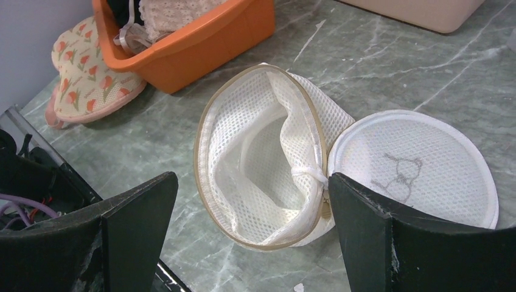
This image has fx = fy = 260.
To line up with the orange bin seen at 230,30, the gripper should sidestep left.
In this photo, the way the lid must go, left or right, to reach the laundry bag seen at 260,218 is left.
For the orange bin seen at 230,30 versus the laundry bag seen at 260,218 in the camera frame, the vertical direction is up.
